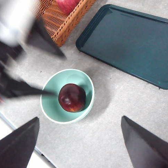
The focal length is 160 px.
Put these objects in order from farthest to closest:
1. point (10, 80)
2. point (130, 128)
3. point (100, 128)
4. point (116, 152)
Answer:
1. point (100, 128)
2. point (116, 152)
3. point (10, 80)
4. point (130, 128)

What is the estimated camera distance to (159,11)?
15.80 inches

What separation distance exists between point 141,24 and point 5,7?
32.6 cm

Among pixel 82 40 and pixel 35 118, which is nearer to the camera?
pixel 35 118

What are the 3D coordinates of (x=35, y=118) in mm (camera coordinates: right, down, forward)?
(-36, 26, 118)

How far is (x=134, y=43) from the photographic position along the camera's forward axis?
0.384 metres

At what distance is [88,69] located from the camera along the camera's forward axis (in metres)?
0.397

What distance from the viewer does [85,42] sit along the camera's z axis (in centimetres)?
43.0

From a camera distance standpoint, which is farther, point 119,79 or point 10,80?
point 119,79

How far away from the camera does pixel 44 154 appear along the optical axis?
347 millimetres

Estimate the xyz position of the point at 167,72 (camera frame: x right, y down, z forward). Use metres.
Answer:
(0.174, -0.023, 0.334)

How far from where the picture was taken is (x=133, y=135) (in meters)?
0.098

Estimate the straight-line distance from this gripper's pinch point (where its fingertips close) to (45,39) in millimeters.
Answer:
144

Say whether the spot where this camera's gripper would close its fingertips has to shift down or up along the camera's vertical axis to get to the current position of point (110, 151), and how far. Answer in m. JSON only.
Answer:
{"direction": "down", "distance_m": 0.103}

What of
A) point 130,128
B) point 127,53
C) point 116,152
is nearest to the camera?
point 130,128

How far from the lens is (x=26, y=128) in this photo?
9.9 cm

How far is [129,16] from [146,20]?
4.3 cm

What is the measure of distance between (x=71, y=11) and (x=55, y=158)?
0.374 metres

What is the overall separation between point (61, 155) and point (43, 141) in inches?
2.11

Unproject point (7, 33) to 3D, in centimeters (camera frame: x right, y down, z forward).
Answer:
(-9.7, -6.4, 19.9)

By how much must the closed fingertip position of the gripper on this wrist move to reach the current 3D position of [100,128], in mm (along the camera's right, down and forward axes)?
(37, 65, 210)

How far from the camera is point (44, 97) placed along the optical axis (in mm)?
329

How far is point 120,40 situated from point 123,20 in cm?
6.2

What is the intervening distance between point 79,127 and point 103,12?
320mm

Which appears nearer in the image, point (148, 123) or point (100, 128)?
point (148, 123)

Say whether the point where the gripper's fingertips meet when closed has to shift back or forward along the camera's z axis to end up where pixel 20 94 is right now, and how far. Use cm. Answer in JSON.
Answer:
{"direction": "forward", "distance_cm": 11.0}

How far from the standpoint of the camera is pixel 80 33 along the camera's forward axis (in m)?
0.449
